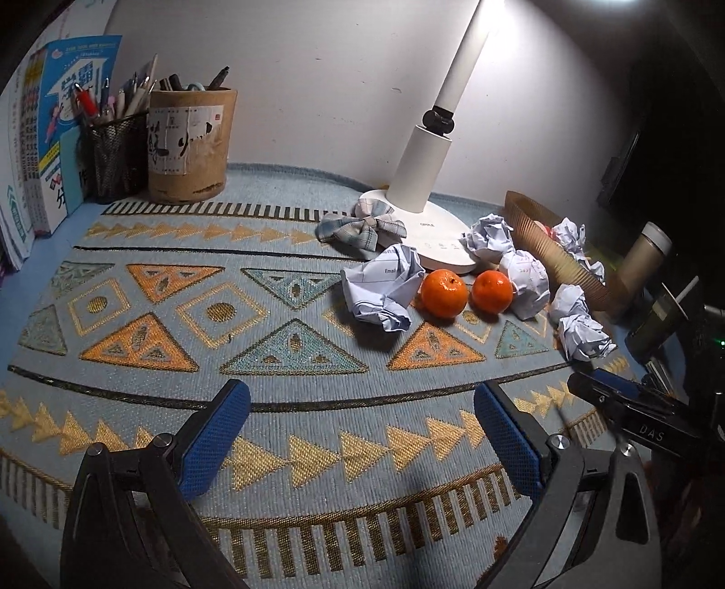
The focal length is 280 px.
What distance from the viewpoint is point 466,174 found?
0.38 m

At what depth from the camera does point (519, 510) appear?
0.372 ft

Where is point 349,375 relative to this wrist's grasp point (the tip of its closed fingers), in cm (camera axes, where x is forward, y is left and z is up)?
(3.0, 0.6, -0.9)

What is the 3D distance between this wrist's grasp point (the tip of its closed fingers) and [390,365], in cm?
4.8

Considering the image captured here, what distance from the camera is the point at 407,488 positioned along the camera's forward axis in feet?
0.39

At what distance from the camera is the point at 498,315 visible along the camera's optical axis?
0.25m

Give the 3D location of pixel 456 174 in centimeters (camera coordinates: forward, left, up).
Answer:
(38.1, -15.2, 19.7)

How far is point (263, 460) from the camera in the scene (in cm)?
11.1

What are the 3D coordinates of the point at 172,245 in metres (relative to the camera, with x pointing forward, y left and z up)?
(0.193, 0.157, 0.047)

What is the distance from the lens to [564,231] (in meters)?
0.31

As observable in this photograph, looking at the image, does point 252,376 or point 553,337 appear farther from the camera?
point 553,337

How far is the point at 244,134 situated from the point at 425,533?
411 millimetres

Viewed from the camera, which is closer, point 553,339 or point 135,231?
point 135,231

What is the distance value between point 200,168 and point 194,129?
0.143 ft

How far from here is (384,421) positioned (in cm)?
14.4

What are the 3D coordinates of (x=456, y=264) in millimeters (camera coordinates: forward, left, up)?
(260, -96, 36)

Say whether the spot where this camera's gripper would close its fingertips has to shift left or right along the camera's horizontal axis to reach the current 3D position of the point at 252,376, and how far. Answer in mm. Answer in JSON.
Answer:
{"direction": "left", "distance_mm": 59}

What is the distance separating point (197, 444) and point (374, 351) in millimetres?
129

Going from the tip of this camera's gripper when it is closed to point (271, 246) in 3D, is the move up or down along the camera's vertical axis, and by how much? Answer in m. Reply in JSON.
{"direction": "up", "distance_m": 0.081}

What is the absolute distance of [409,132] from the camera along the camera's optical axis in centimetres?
32.1

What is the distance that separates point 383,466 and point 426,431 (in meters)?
0.04

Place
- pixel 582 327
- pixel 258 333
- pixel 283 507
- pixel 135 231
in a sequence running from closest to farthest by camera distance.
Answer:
pixel 283 507
pixel 258 333
pixel 135 231
pixel 582 327

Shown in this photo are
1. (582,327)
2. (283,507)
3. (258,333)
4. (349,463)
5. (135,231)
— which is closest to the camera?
(283,507)

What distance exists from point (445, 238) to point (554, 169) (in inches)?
13.66

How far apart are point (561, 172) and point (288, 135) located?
501 millimetres

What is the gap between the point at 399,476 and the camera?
0.12m

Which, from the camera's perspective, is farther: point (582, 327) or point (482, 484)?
point (582, 327)
